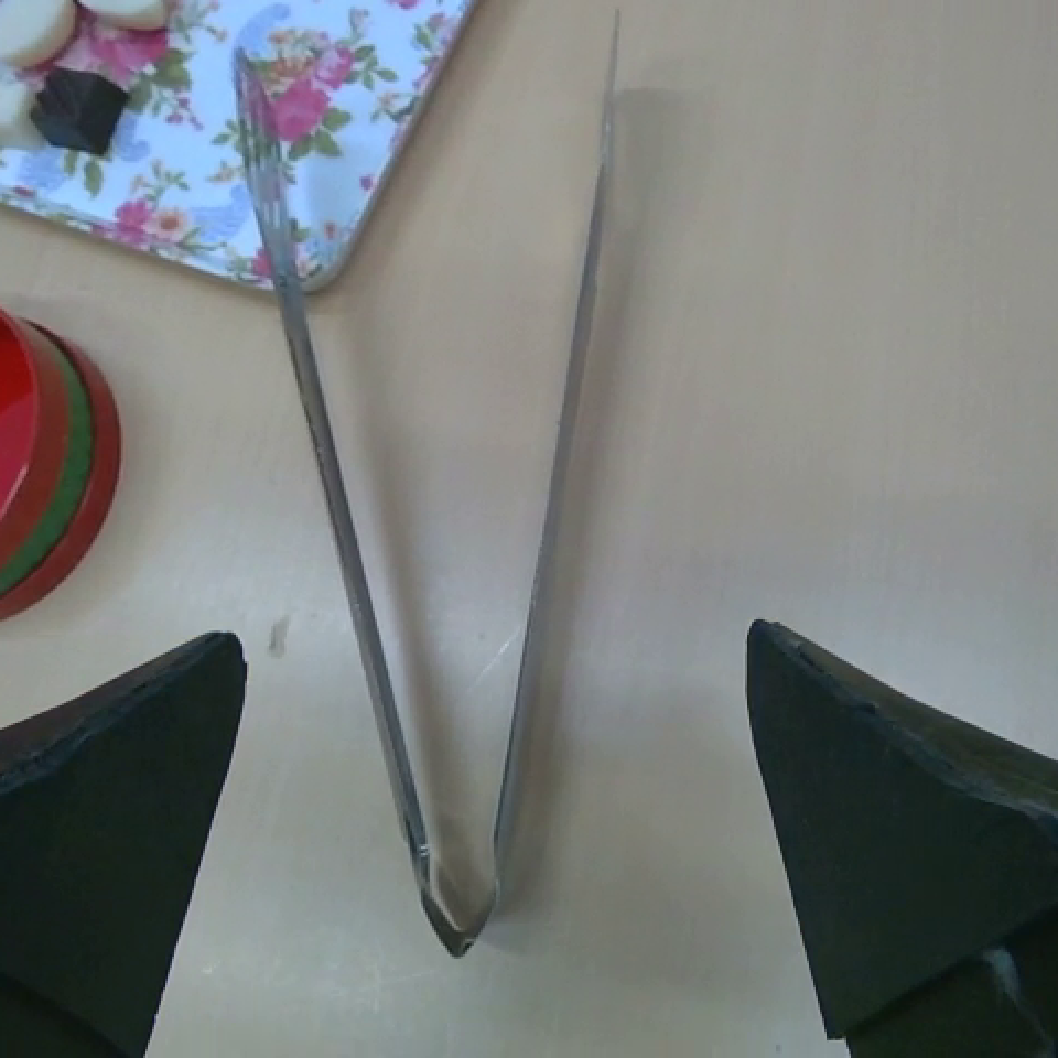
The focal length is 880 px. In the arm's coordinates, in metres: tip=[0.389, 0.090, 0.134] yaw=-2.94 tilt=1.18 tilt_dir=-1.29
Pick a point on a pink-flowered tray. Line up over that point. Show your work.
Pink-flowered tray: pixel (349, 67)
Going straight down, the gripper lands at: (578, 708)
Gap right in the image ≈ -0.073 m
Gap up in the image ≈ 0.228 m
Image right, in the arm's axes = (cos(yaw), sin(yaw)) = (cos(-2.94), sin(-2.94)) = (-0.980, -0.200)
Image up, in the arm's axes = (-sin(yaw), cos(yaw)) = (0.200, -0.980)
Move = gap right × image right + gap up × image up = -0.073 × (-0.980, -0.200) + 0.228 × (0.200, -0.980) = (0.117, -0.209) m
Goal = tip + move = (0.389, 0.090) + (0.117, -0.209) = (0.506, -0.119) m
Length of the move = √(0.117² + (-0.209)²) = 0.240 m
Lined up already (within 0.02 m)? 0.240 ≥ 0.02, so no
